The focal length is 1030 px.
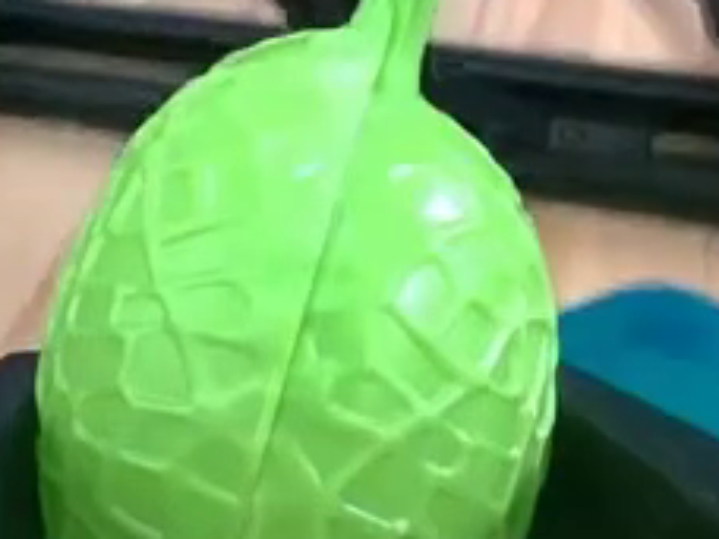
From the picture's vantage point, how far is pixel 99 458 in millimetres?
84

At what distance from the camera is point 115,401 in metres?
0.083

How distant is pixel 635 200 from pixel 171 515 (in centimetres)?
32.6

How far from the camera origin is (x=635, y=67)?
0.420 meters

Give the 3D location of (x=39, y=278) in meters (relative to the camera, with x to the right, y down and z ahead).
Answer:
(-0.114, 0.004, 0.354)

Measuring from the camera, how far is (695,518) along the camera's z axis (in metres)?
0.078

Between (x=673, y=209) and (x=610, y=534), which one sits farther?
(x=673, y=209)

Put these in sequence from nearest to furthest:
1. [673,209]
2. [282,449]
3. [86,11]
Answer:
[282,449]
[673,209]
[86,11]

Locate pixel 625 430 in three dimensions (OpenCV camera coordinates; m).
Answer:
(0.022, 0.013, 0.091)

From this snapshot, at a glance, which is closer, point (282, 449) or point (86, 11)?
point (282, 449)

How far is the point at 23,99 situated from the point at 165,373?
0.370m

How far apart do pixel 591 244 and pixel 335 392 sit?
12.13 inches

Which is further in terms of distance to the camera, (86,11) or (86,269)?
(86,11)

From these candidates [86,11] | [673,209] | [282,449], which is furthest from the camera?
[86,11]

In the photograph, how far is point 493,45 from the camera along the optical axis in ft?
1.557

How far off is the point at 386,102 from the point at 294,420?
28mm

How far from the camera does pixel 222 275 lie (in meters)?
0.081

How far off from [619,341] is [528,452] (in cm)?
18.4

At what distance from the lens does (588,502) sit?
93 millimetres

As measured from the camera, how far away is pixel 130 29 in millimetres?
441

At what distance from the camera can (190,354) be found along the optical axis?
80 mm

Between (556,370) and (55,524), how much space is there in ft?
0.154

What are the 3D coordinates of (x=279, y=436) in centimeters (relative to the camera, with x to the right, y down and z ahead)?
(-0.6, 1.3, 7.9)
